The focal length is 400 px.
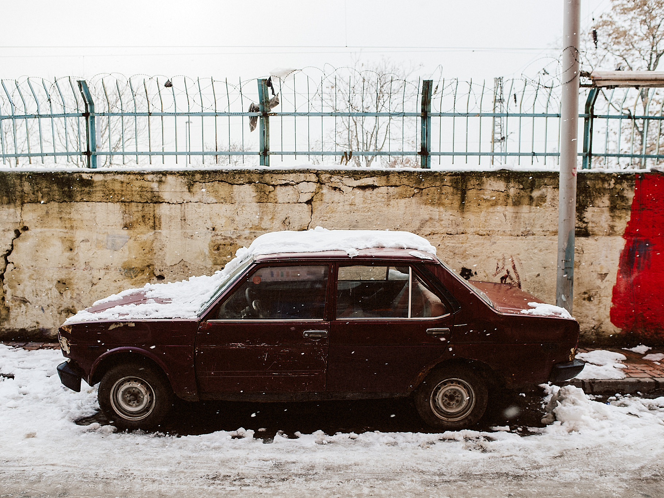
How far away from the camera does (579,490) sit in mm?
2526

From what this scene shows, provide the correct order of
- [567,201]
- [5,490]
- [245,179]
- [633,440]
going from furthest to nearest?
[245,179]
[567,201]
[633,440]
[5,490]

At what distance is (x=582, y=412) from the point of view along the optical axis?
3.45 meters

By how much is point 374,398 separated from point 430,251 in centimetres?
134

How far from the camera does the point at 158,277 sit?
216 inches

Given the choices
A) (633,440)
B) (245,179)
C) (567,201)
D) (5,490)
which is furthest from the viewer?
(245,179)

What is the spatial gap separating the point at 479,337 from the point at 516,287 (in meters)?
1.47

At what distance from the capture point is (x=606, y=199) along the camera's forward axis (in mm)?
5384

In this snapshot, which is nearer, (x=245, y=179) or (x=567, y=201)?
(x=567, y=201)

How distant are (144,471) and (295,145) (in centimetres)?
422

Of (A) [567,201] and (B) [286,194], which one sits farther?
(B) [286,194]

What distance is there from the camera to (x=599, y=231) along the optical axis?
17.8 feet

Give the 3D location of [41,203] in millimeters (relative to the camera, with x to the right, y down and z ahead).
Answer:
(-4005, -629, 5402)

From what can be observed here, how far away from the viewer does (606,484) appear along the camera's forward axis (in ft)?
8.53

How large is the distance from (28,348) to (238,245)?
3026mm

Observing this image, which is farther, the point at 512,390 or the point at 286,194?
the point at 286,194

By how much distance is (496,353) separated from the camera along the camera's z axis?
319cm

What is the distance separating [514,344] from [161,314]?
9.44 ft

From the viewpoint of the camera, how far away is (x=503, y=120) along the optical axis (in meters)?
5.65

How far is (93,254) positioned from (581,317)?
6.81 meters

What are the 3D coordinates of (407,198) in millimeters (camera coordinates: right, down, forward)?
(1025, -688, 5416)

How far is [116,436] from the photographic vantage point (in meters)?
3.14

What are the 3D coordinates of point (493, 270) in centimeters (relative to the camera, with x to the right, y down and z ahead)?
(223, 29, 551)
